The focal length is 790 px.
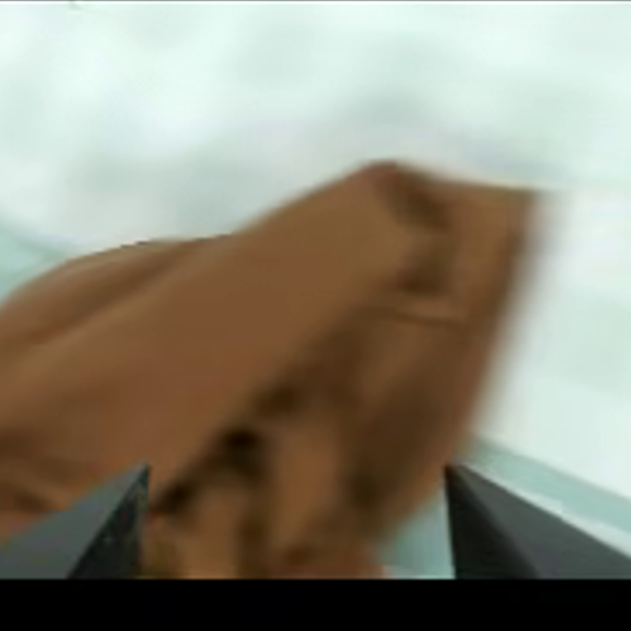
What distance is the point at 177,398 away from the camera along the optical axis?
0.355 metres

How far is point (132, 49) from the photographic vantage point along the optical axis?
0.471m

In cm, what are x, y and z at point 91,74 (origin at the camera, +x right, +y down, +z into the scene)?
(-13.7, -14.8, 48.4)

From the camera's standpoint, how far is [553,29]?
36.6 cm

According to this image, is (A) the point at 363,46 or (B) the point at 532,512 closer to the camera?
(B) the point at 532,512

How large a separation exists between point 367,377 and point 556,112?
14.9 cm

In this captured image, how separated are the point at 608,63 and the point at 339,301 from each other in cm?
15.8

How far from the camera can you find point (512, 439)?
1.221 feet

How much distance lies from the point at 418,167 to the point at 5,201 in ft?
0.924

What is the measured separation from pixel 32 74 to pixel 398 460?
339 millimetres

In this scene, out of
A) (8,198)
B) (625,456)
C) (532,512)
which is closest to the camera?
(532,512)

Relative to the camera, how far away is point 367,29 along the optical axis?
0.405 metres

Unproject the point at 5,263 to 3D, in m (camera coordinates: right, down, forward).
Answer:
(-0.203, -0.034, 0.511)

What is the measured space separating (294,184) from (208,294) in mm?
96

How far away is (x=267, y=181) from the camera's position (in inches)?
16.89

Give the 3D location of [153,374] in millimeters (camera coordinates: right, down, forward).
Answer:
(-73, 26, 354)

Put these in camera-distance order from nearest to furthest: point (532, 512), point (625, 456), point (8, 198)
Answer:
point (532, 512) → point (625, 456) → point (8, 198)

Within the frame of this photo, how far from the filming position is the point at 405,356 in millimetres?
373

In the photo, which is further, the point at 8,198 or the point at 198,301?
the point at 8,198

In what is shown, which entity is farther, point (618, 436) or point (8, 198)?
point (8, 198)

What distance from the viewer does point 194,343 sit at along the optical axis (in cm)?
35.4

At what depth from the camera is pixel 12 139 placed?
0.513 metres

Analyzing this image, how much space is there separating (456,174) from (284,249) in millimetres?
94
